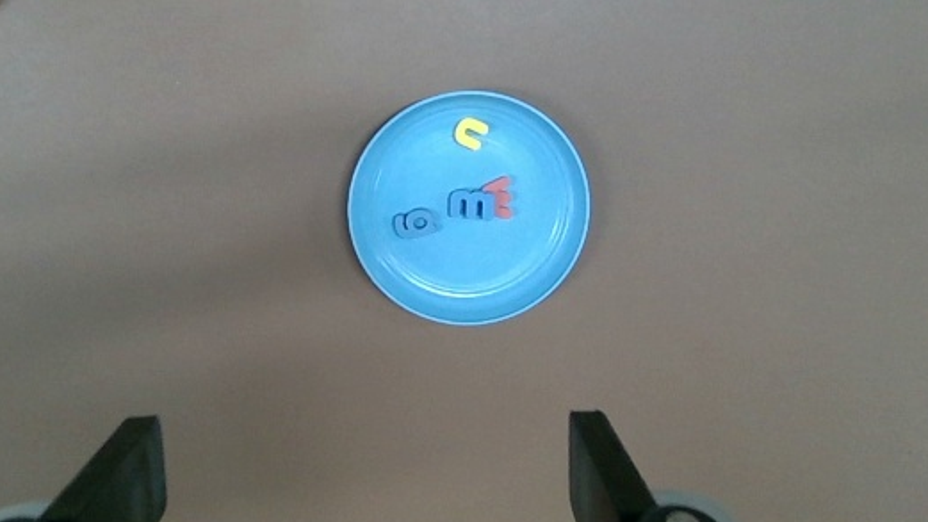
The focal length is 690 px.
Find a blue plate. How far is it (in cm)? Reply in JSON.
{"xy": [467, 205], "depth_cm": 58.3}
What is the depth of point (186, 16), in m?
0.557
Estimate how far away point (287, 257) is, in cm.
59.5
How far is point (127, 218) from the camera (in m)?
0.588
